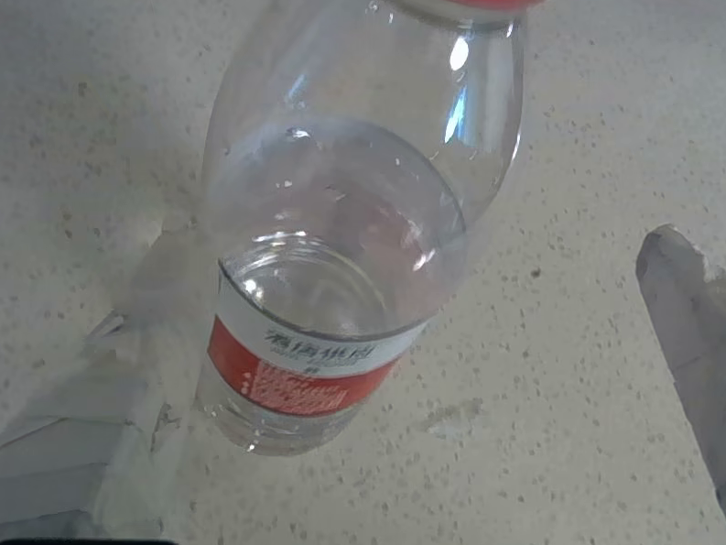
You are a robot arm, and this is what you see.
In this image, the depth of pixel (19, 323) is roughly 21 centimetres.
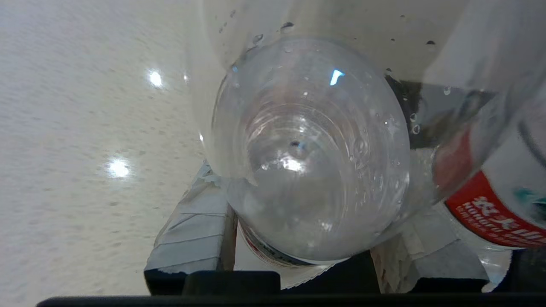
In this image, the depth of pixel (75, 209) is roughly 20 centimetres.
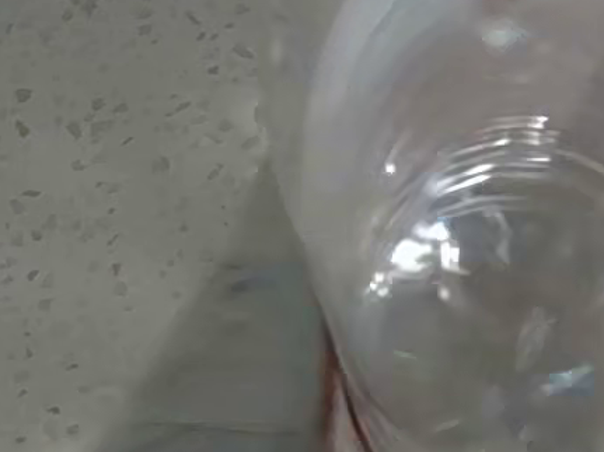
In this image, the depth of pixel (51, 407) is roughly 18 centimetres.
